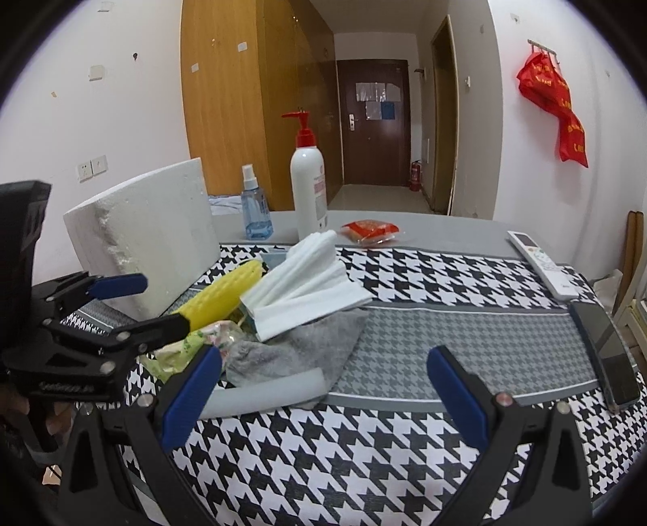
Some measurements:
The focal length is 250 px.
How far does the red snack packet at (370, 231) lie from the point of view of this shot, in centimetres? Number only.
35.1
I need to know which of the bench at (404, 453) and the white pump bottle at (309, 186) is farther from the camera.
white pump bottle
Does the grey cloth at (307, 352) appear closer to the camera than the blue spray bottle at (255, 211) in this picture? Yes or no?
Yes
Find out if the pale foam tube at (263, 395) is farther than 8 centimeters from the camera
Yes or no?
Yes
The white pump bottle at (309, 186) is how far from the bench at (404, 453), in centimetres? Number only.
31.4
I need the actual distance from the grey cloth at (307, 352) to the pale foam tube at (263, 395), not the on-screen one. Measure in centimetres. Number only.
4.9
